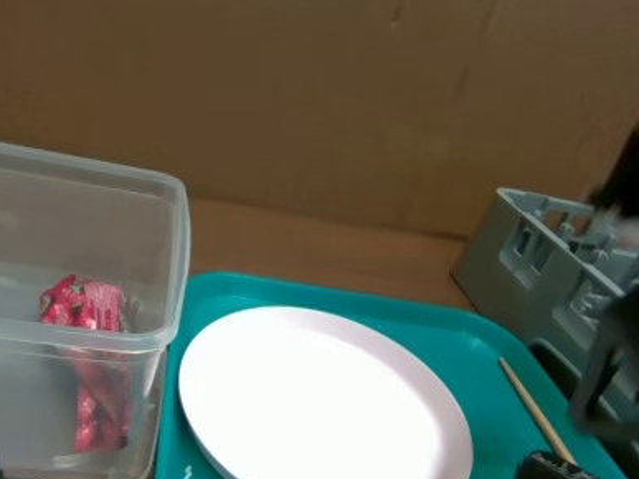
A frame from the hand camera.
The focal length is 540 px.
(1) How far would the fingers have to move in a straight line to touch the plate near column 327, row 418?
(A) 0.523 m (B) 0.257 m
Solution: B
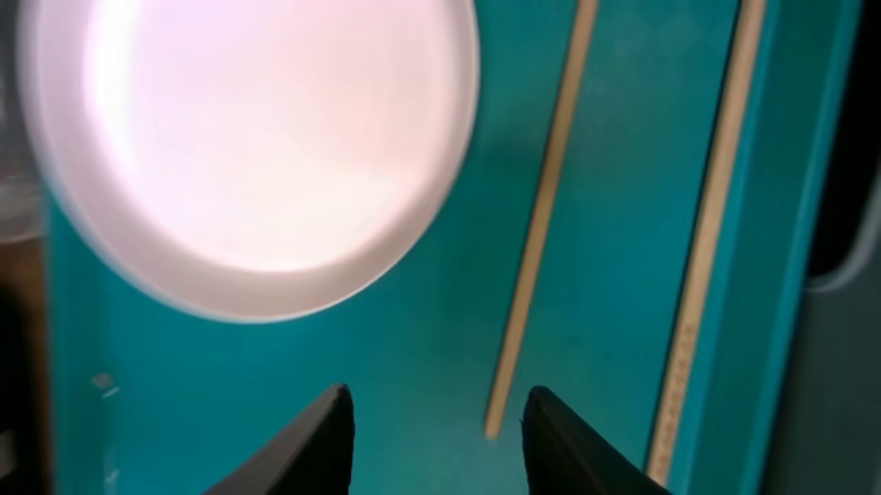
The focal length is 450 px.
(2) How far would the fingers have to move in a straight line to touch the small white plate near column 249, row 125?
(A) 0.217 m (B) 0.147 m (C) 0.320 m
Solution: B
